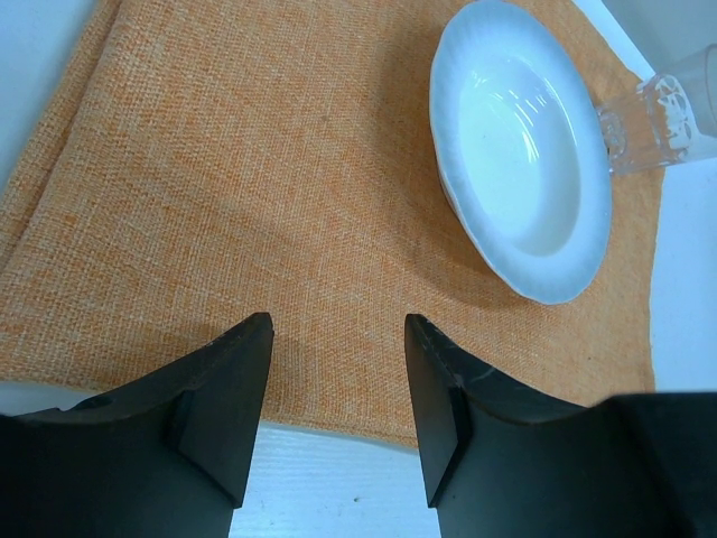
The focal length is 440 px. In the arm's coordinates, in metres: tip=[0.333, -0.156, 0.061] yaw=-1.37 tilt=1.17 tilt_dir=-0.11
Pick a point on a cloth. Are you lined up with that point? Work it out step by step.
Cloth: at (227, 163)
Going straight down, the gripper lands at: (286, 329)
Gap right in the picture ≈ -0.029 m
Gap up in the picture ≈ 0.067 m
Picture right, in the arm's axes = (cos(yaw), sin(yaw)) = (cos(-1.37), sin(-1.37)) = (0.199, -0.980)
Picture up, in the arm's axes = (-sin(yaw), cos(yaw)) = (0.980, 0.199)
Move = gap right · picture right + gap up · picture up = -0.029 · (0.199, -0.980) + 0.067 · (0.980, 0.199) = (0.060, 0.042) m
Goal = tip + move = (0.333, -0.156) + (0.060, 0.042) = (0.393, -0.114) m
Length of the move = √(0.060² + 0.042²) = 0.073 m
Lined up (within 0.02 m)? 0.073 ≥ 0.02, so no
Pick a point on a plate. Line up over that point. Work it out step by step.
Plate: at (521, 154)
Going straight down, the gripper lands at: (286, 329)
Gap right in the picture ≈ 0.170 m
Gap up in the picture ≈ 0.125 m
Picture right, in the arm's axes = (cos(yaw), sin(yaw)) = (cos(-1.37), sin(-1.37)) = (0.199, -0.980)
Picture up, in the arm's axes = (-sin(yaw), cos(yaw)) = (0.980, 0.199)
Move = gap right · picture right + gap up · picture up = 0.170 · (0.199, -0.980) + 0.125 · (0.980, 0.199) = (0.156, -0.142) m
Goal = tip + move = (0.333, -0.156) + (0.156, -0.142) = (0.489, -0.298) m
Length of the move = √(0.156² + (-0.142)²) = 0.211 m
Lined up before moving (within 0.02 m)? 0.211 ≥ 0.02, so no
